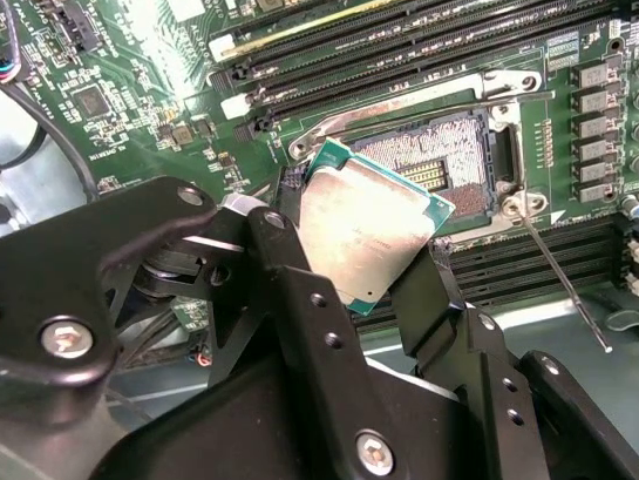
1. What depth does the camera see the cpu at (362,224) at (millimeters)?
145 millimeters.
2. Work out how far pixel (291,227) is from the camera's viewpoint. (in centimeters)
Pixel (291,227) sits about 12.3 centimeters away.
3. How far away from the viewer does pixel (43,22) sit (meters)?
The depth is 0.171 meters.
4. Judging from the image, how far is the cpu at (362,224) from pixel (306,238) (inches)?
approx 0.7 inches
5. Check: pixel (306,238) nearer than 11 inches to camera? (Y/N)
Y.
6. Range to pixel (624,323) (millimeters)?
I'd estimate 218 millimeters.
